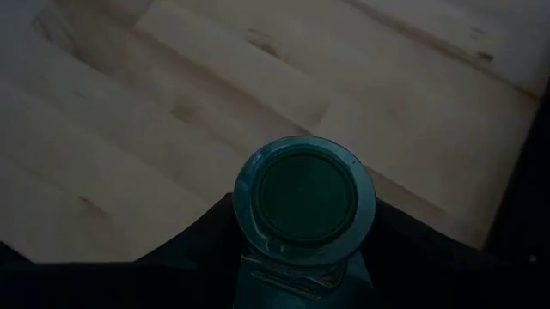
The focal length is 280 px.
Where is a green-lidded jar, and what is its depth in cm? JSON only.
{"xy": [304, 200], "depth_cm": 8.1}
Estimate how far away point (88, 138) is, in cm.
23.0
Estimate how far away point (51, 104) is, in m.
0.23
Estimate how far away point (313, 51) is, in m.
0.25
